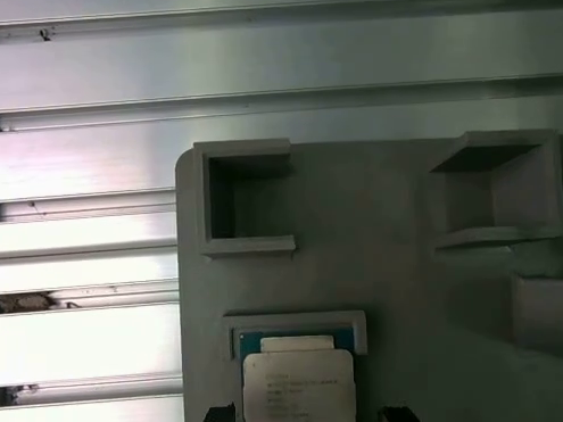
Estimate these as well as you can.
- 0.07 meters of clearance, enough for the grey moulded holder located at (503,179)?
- Yes.
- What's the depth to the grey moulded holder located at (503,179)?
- 0.182 meters.
